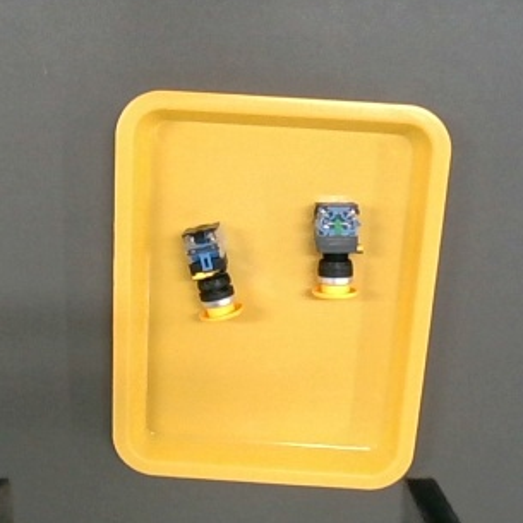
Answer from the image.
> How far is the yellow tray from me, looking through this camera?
About 59.9cm
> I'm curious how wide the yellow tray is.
About 26.6cm
